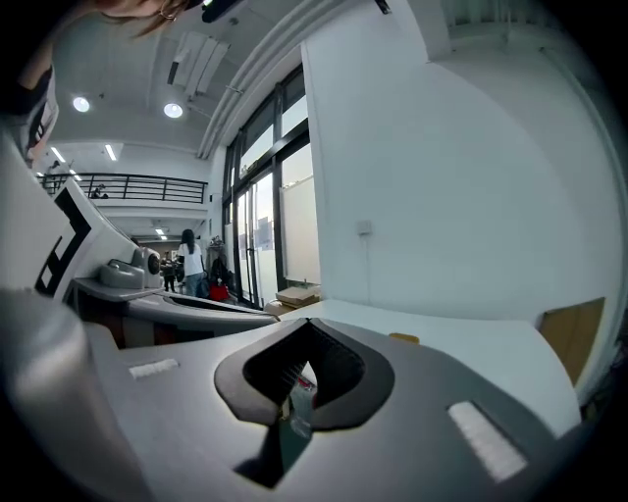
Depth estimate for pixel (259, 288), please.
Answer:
246 cm
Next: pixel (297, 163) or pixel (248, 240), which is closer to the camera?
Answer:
Pixel (297, 163)
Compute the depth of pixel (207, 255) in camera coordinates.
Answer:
292 cm
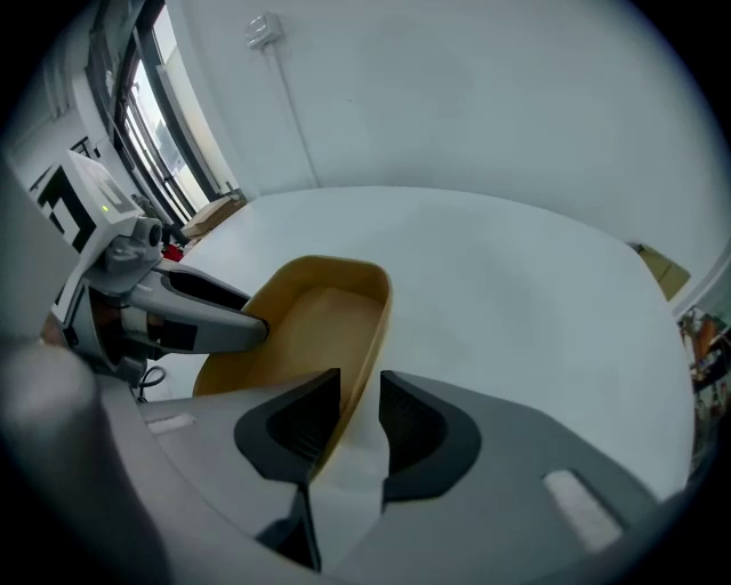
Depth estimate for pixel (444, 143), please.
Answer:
30 cm
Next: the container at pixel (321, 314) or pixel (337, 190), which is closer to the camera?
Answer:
The container at pixel (321, 314)
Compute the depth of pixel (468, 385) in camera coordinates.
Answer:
11 cm
